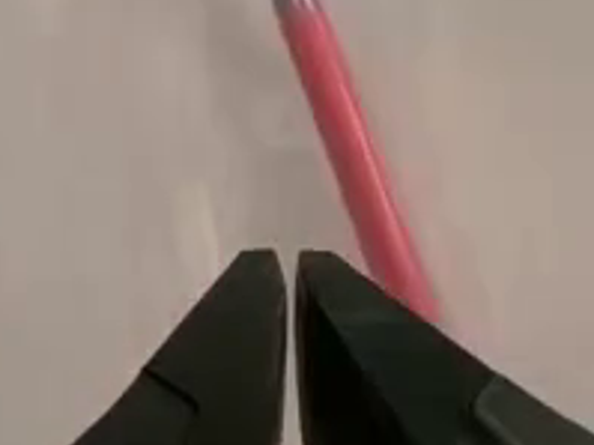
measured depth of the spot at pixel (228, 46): 21.1 cm
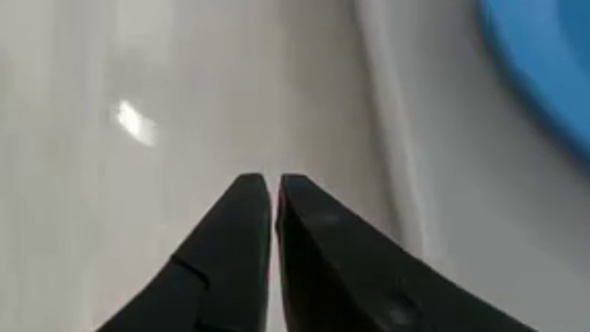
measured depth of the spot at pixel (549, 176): 27.5 cm
